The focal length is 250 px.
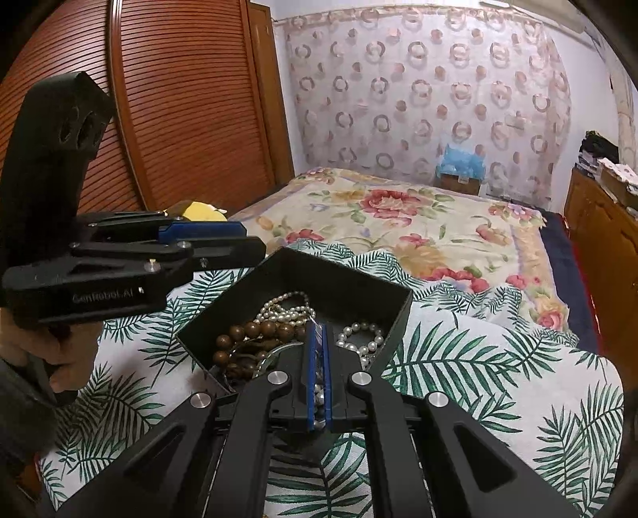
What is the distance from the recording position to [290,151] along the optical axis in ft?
6.957

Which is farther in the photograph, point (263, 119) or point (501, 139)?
point (501, 139)

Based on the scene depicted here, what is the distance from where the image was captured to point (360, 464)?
122 mm

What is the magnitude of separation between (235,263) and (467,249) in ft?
2.667

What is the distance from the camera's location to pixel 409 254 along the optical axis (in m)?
0.720

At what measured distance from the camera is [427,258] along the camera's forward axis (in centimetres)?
70.4

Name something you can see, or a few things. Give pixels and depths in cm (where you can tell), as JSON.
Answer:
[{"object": "brown wooden bead bracelet", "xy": [255, 331]}, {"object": "beaded strand", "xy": [318, 392]}, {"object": "slatted wooden wardrobe", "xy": [180, 99], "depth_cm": 67.5}, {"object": "black open box", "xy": [347, 284], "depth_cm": 19.9}, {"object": "pearl necklace", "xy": [285, 307]}]

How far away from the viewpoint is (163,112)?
639 mm

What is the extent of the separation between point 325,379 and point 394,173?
2067mm

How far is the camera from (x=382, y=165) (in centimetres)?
187.9

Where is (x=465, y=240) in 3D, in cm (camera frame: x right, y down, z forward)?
(53.3, -10.4, 77.0)

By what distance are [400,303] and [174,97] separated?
3.390 ft

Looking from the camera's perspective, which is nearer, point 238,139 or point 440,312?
point 440,312

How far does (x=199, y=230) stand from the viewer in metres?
0.139

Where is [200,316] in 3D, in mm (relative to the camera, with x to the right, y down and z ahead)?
(-91, 37, 173)

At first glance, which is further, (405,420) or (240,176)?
(240,176)

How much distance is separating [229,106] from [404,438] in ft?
4.063

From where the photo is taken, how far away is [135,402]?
163 mm
